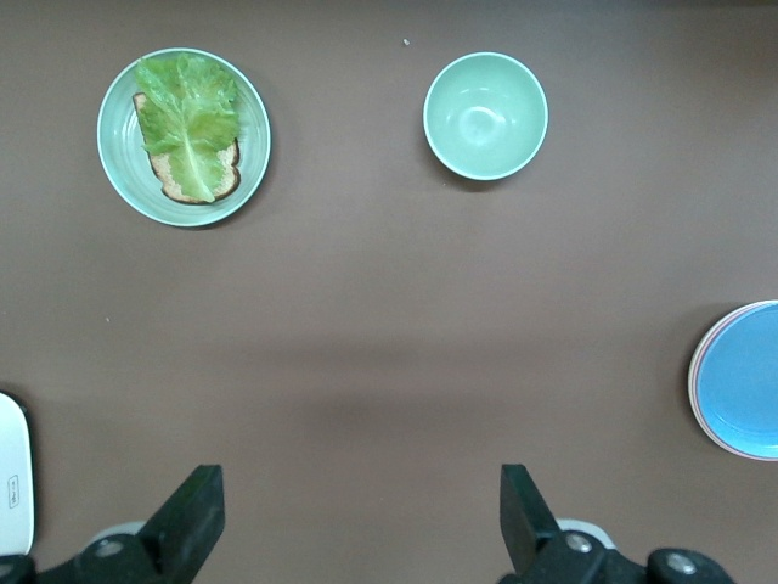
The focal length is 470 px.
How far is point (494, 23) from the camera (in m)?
0.54
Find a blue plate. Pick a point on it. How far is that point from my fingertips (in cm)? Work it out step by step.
Where the fingertips would meet: pixel (363, 475), depth ≈ 16.4 cm
Blue plate: pixel (745, 380), depth ≈ 56.9 cm
Forward = object depth − fingertip depth = 56.9 − 16.4 = 40.5 cm
Right of the fingertips ≈ 44.1 cm
Down from the fingertips ≈ 3.9 cm
Total distance = √(forward² + right² + down²) = √(40.5² + 44.1² + 3.9²) = 60.0 cm
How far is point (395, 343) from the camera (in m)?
0.58
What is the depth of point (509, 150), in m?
0.55
